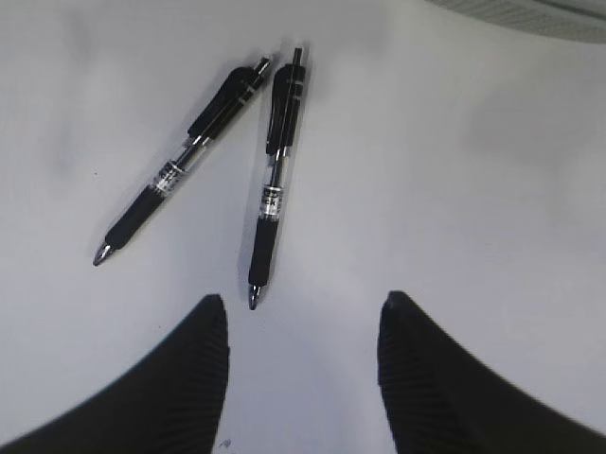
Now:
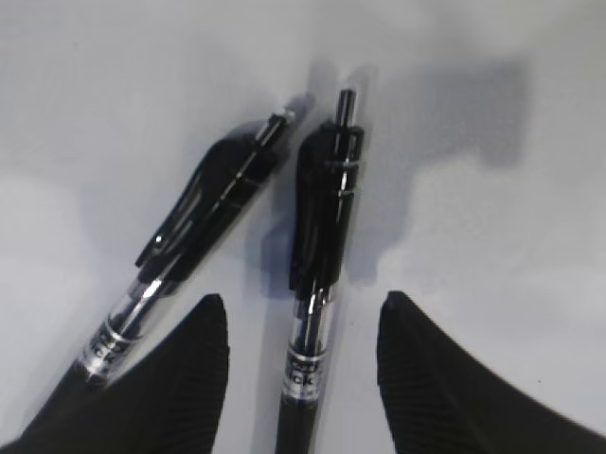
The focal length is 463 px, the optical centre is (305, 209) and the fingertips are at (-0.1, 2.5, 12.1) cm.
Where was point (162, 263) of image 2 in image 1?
[203, 127]
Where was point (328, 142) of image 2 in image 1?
[288, 70]
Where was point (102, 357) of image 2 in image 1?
[166, 179]
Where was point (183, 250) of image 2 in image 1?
[214, 123]
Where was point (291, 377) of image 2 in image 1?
[264, 202]
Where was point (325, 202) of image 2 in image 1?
[286, 101]
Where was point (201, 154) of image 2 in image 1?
[225, 76]
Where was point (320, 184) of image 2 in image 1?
[283, 92]
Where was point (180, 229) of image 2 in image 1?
[213, 112]
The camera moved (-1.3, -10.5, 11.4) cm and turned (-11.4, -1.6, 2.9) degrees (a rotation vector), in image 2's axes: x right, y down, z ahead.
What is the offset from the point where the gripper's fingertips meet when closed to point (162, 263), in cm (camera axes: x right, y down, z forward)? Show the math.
Same point in image 1: (203, 127)
Lens distortion: small
Without the rotation = (203, 127) rotated by (11.4, 1.6, -2.9) degrees = (205, 33)
Shift in y = 33 - 263 = -230 px
Pixels from centre = 33 - 209 = -176 px
Depth = (focal length * move down - pixels from centre * move ahead) / shift = (463 * (-10.5) - (-176) * 11.4) / (-230) = (-4861.5 - (-2006.4)) / (-230) = -2855.1 / (-230) = 12.4 cm
Right of the camera = (x - centre x) * depth / focal length = (162 - 305) * 12.4 / 463 = -3.8 cm
Down from the camera = (y - centre y) * depth / focal length = (263 - 209) * 12.4 / 463 = 1.4 cm
From the fingertips = (right, down, depth) - fingertips = (-3.8, 1.4, 12.4) - (-0.1, 2.5, 12.1) = (-3.7, -1.1, 0.3) cm
Would the fingertips close on that exact spot? maybe
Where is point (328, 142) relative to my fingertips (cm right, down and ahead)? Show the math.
Same point in image 1: (288, 70)
Lens distortion: small
Without the rotation = (288, 70) rotated by (11.4, 1.6, -2.9) degrees = (290, -37)
Shift in y = -37 - 142 = -179 px
Pixels from centre = -37 - 209 = -246 px
Depth = (focal length * move down - pixels from centre * move ahead) / shift = (463 * (-10.5) - (-246) * 11.4) / (-179) = (-4861.5 - (-2804.4)) / (-179) = -2057.1 / (-179) = 11.5 cm
Right of the camera = (x - centre x) * depth / focal length = (328 - 305) * 11.5 / 463 = 0.6 cm
Down from the camera = (y - centre y) * depth / focal length = (142 - 209) * 11.5 / 463 = -1.7 cm
From the fingertips = (right, down, depth) - fingertips = (0.6, -1.7, 11.5) - (-0.1, 2.5, 12.1) = (0.7, -4.2, -0.6) cm
Would the fingertips close on that exact spot? no
